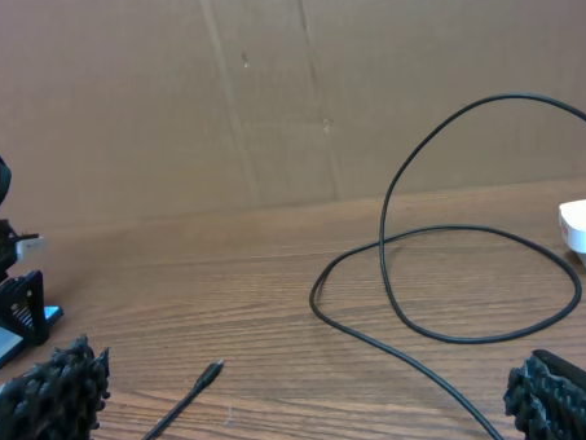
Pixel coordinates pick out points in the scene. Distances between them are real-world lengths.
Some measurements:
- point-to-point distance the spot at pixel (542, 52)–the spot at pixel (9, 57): 0.816 m.
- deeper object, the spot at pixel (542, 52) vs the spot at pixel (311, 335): The spot at pixel (542, 52).
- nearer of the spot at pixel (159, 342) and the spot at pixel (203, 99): The spot at pixel (159, 342).
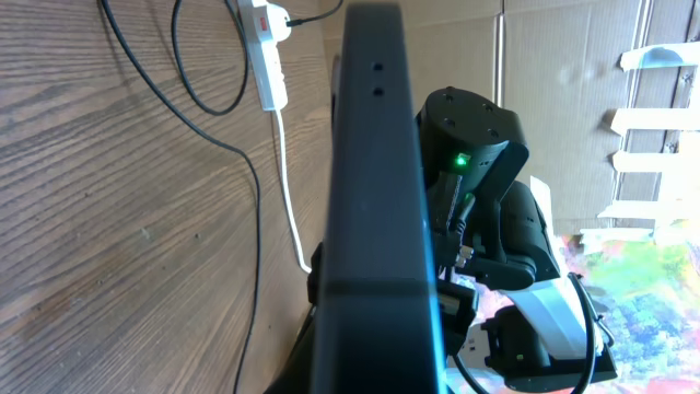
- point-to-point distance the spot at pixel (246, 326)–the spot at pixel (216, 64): 0.354 m.
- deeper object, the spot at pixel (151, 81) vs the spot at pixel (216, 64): The spot at pixel (216, 64).
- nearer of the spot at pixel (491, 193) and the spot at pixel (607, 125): The spot at pixel (491, 193).
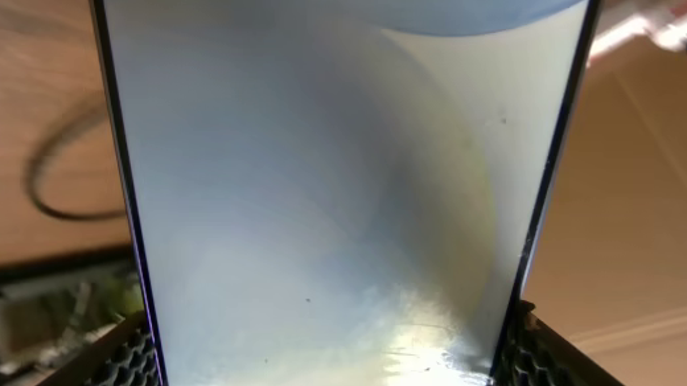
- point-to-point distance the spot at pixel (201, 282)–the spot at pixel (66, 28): 0.131 m.
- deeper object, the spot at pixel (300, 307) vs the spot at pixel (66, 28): The spot at pixel (66, 28).
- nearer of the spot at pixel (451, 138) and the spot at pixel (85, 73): The spot at pixel (451, 138).
